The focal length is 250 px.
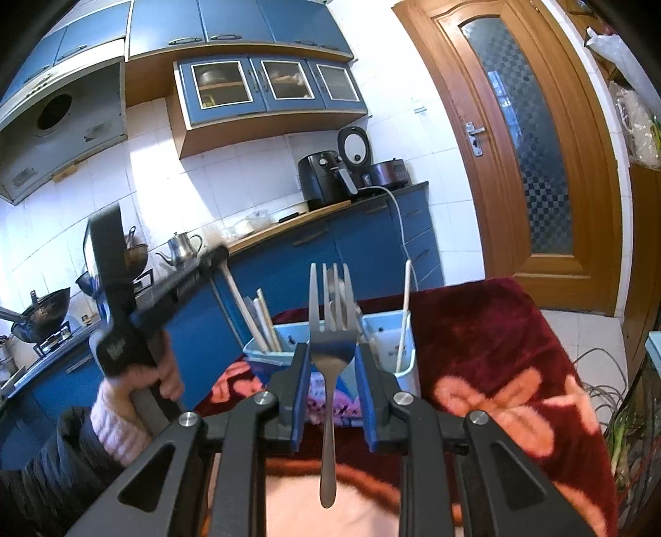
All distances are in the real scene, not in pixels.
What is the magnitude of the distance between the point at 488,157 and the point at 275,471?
1402mm

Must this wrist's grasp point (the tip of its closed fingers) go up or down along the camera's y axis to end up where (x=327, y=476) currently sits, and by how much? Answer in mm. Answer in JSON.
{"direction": "down", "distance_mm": 51}

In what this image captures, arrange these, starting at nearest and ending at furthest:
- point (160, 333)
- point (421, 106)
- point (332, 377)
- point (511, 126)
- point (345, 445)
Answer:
point (332, 377) < point (160, 333) < point (345, 445) < point (511, 126) < point (421, 106)

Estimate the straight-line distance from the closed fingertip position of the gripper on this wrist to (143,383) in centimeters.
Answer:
15.9

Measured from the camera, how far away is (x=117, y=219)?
13.2cm

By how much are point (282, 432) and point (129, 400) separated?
0.547 feet

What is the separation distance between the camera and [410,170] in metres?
1.35

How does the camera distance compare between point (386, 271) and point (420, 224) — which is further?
point (420, 224)

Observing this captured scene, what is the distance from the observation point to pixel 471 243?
128.4 cm

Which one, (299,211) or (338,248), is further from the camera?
(299,211)

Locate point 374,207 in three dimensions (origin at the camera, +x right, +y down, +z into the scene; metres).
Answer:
(0.194, -0.349, 1.075)

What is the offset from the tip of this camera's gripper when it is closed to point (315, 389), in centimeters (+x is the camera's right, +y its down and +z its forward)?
(-1.7, 6.9, 11.6)

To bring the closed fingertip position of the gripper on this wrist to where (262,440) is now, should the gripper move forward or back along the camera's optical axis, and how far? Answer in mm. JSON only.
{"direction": "back", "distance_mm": 64}

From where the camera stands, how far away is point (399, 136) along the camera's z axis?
128.5 cm

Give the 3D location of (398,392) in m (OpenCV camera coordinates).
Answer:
(0.024, 0.038, 0.082)

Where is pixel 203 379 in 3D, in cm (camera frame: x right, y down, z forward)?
(-38.8, 28.1, 66.3)

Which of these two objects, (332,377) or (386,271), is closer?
(332,377)

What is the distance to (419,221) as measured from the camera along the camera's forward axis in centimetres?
130.9

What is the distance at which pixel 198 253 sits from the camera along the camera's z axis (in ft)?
3.32

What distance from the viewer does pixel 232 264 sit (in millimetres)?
708

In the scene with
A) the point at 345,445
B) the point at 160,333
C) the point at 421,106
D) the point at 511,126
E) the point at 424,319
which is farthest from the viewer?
the point at 421,106

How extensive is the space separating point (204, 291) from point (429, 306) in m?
0.59

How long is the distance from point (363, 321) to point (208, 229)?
1087 millimetres

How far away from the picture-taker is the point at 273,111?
93.4 centimetres

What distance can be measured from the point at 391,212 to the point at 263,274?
69.9 cm

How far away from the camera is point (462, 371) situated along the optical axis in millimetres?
278

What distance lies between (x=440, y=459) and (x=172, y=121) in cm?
140.2
